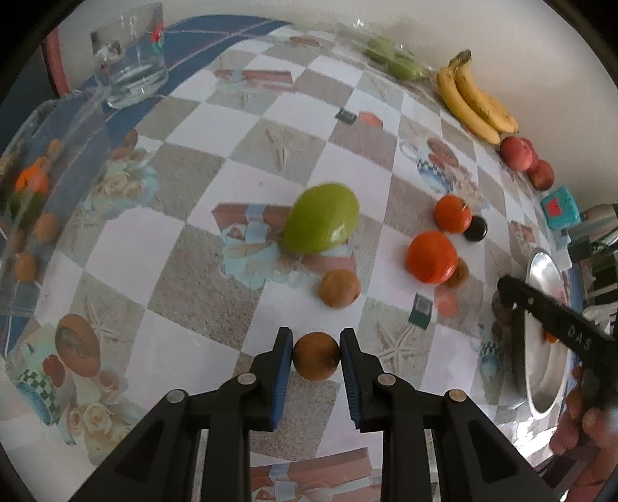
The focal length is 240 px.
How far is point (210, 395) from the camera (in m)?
0.067
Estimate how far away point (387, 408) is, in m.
0.065
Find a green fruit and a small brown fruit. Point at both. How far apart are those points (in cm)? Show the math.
Green fruit: pixel (323, 216), depth: about 13.2 cm
Small brown fruit: pixel (340, 286), depth: about 13.7 cm
Gap in the image plane: about 4.1 cm
Depth gap = 13.7 - 13.2 = 0.5 cm
Total distance = sqrt(gap in the image plane^2 + depth gap^2) = sqrt(4.1^2 + 0.5^2) = 4.1 cm
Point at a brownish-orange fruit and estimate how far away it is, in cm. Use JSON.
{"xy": [316, 351], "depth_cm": 10.9}
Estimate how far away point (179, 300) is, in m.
0.130
